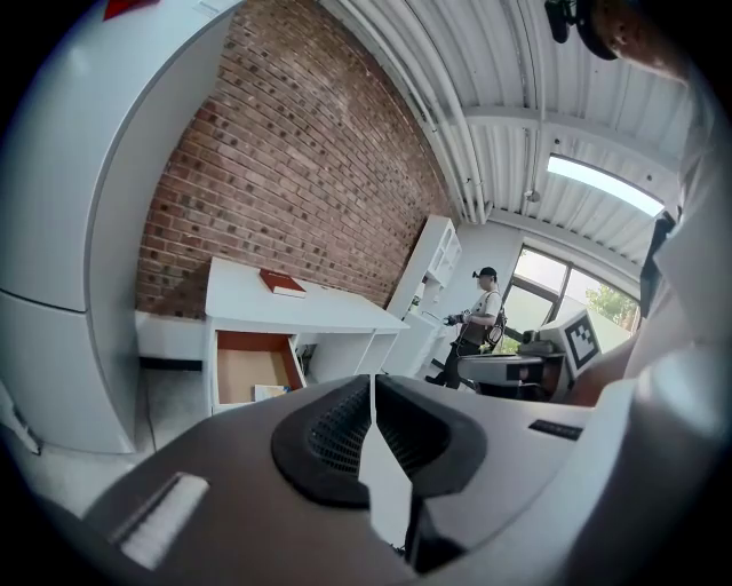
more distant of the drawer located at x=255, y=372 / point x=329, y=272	point x=329, y=272
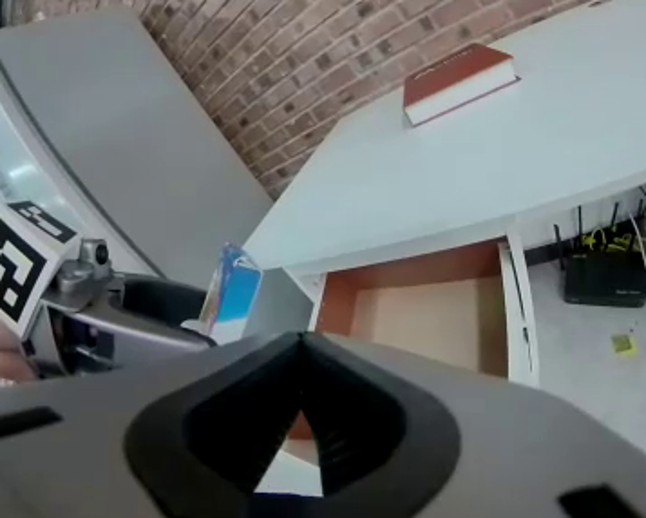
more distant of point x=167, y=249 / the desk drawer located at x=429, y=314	point x=167, y=249
